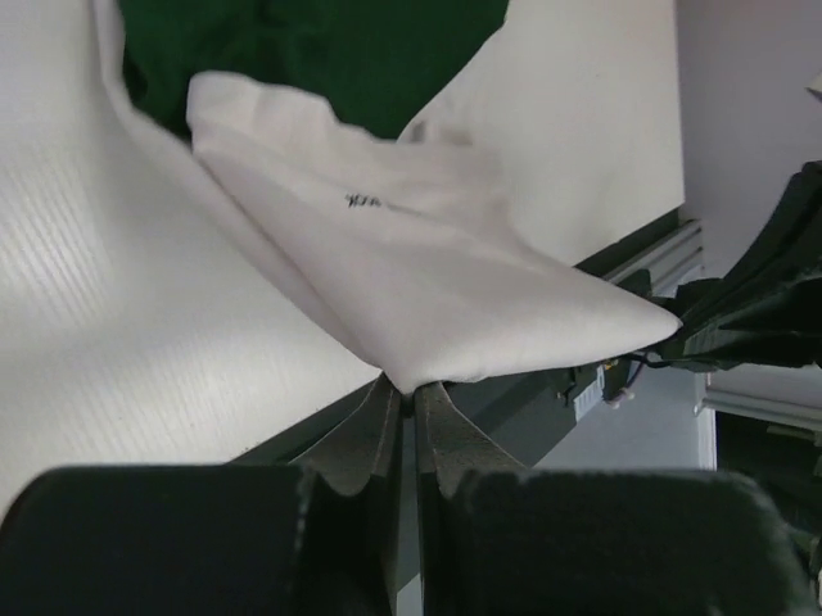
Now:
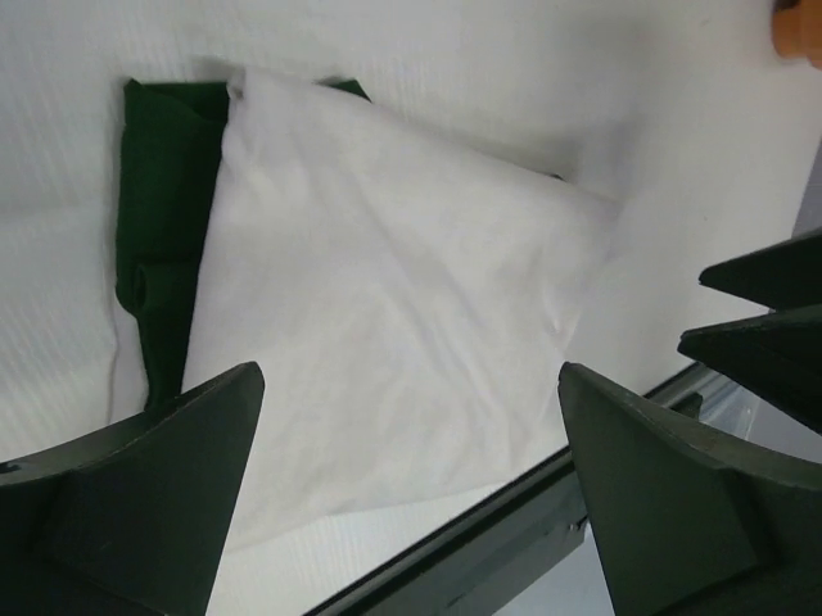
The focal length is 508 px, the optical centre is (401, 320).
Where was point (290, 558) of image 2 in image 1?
[253, 341]
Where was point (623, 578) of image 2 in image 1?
on the gripper
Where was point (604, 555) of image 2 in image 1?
on the gripper
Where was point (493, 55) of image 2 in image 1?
out of view
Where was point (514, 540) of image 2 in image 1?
[502, 394]
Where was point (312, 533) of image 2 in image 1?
[273, 310]
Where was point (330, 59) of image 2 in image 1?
out of view
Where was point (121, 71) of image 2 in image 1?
out of view
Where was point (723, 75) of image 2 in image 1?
out of view
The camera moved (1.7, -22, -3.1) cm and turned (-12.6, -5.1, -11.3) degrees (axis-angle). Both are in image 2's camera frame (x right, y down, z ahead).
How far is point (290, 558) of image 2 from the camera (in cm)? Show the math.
Same point in image 1: (253, 341)
Lens distortion: small
Corrected for the turn = (253, 341) rotated by (12.6, 5.1, 11.3) degrees = (308, 204)
Shift in y = 204 - 558 = -354 px
Pixels from centre = 204 - 320 = -116 px
Depth = (focal length * move down - pixels from centre * move ahead) / shift = (508 * (-22) - (-116) * (-3.1)) / (-354) = (-11176 - 359.6) / (-354) = -11535.6 / (-354) = 32.6 cm
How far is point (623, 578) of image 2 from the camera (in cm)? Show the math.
Same point in image 1: it moves with the camera, so can't triangulate
Depth ≈ 10.4 cm
